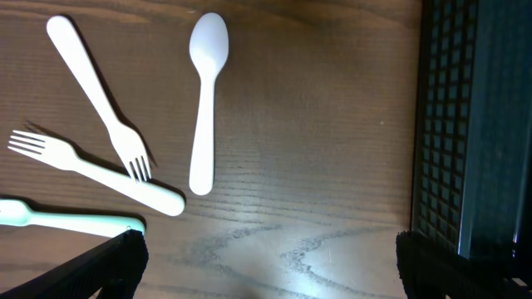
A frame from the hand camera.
Starting from the centre of the picture, which direction leads away from the pale handle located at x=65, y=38, right or left?

right

From the camera's view, which side of the gripper, right or left, is the same side the pale handle is on?

left

